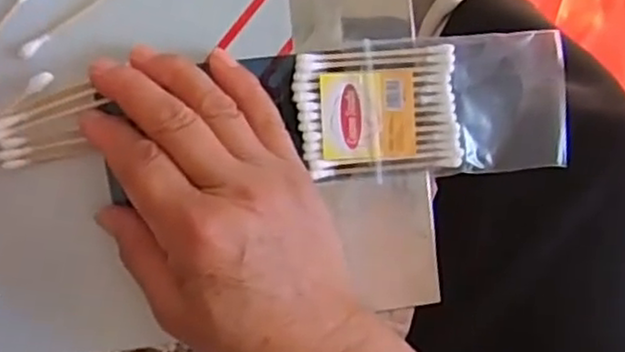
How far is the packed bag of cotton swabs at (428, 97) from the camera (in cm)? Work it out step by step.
Edge pixels: (296, 116), (566, 100)
Actual size: about 12.7 cm
Size in the image = sqrt((566 - 296)^2 + (116 - 100)^2) = 270 px
Focal length: about 710 px
Depth = focal length * actual size / size in the image = 710 * 12.7 / 270 = 33.4 cm
